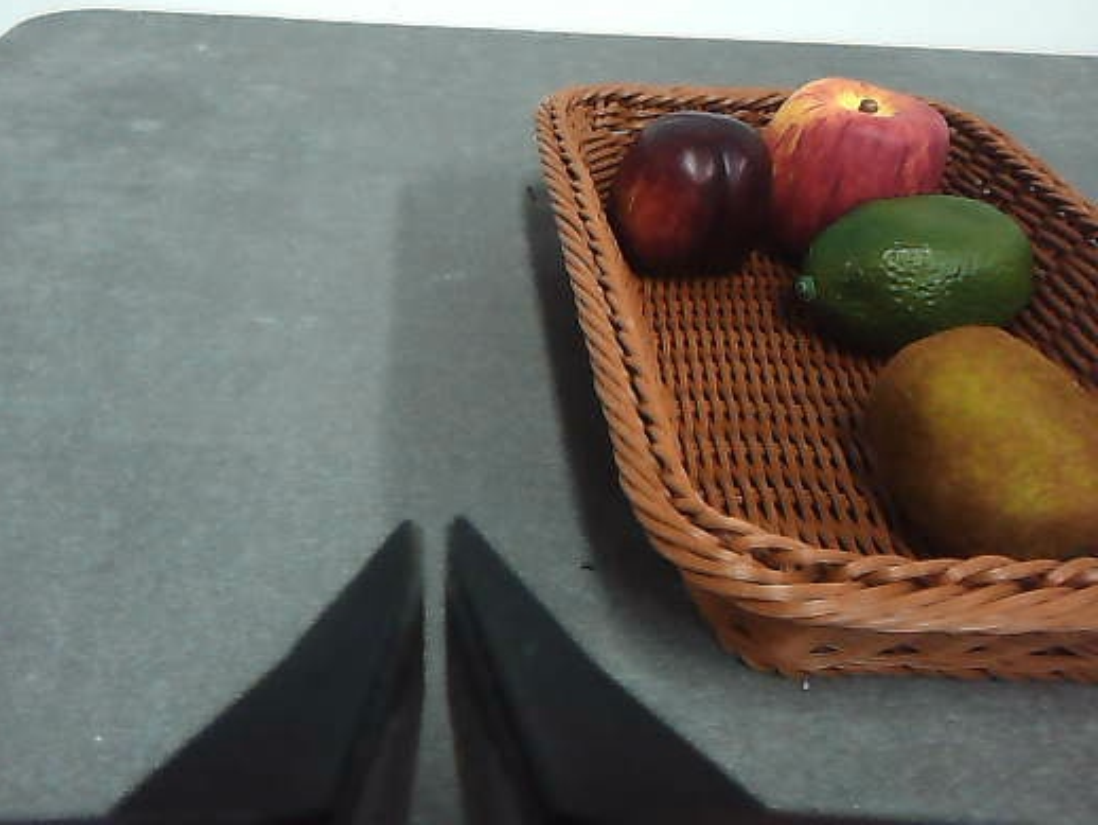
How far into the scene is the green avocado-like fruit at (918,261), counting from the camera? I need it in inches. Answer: 13 in
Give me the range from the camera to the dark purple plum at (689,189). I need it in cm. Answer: 36 cm
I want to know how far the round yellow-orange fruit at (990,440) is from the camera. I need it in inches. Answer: 10 in
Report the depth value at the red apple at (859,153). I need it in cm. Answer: 36 cm
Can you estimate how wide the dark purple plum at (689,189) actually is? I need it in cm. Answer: 6 cm
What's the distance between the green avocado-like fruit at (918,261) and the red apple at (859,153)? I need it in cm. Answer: 6 cm
